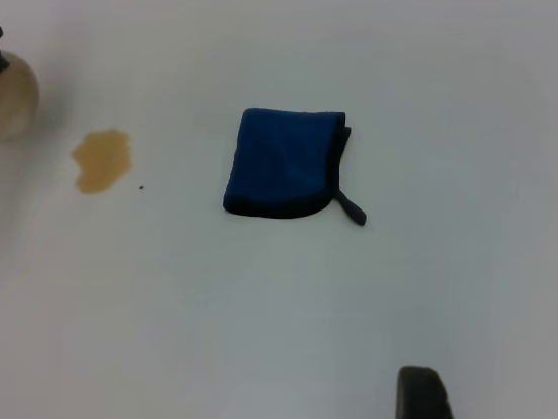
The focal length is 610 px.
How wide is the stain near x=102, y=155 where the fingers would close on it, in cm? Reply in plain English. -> Side to side, the width of the stain near x=102, y=155 is about 4.8 centimeters.
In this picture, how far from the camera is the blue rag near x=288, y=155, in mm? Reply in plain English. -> From the lens, the blue rag near x=288, y=155 is about 590 millimeters away.
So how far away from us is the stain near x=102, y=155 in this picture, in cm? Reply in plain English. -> In camera coordinates, the stain near x=102, y=155 has a depth of 61.3 centimeters.
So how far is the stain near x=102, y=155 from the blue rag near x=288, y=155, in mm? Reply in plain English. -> Measured point to point, the stain near x=102, y=155 and the blue rag near x=288, y=155 are 187 millimeters apart.
